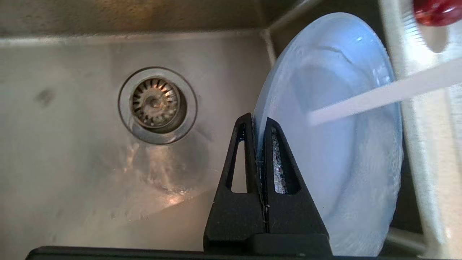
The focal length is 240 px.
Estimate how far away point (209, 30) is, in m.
0.383
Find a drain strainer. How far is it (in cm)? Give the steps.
Location: (157, 104)
Edges: (118, 105), (196, 105)
Apparent span = 196 - 118 = 78 px
True span ≈ 11.3 cm
Distance = focal length * true span / apparent span = 240 * 11.3 / 78 = 34.8 cm
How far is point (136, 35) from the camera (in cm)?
33.3
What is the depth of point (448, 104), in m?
0.339
